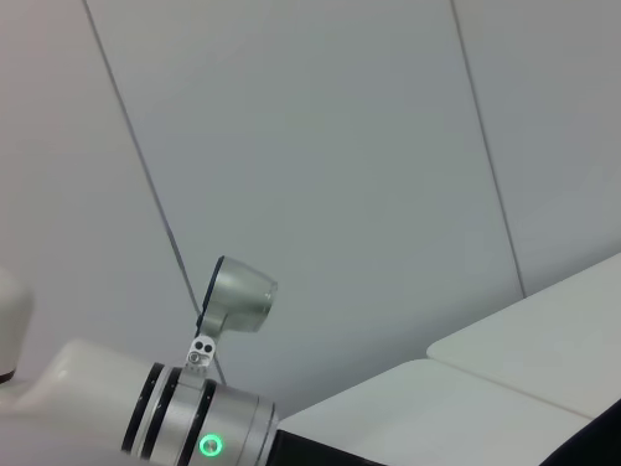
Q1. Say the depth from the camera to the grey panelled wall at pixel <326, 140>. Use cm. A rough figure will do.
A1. ~83cm

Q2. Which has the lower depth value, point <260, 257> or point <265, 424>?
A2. Point <265, 424>

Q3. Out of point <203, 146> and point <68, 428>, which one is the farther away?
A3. Point <203, 146>

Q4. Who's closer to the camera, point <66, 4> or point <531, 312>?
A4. Point <66, 4>

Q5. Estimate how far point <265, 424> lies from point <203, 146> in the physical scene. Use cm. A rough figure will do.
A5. ~41cm

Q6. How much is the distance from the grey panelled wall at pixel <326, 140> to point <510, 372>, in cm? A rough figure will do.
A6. ~31cm

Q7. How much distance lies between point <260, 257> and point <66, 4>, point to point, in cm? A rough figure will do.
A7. ~31cm

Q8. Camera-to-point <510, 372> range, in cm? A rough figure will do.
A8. ~72cm

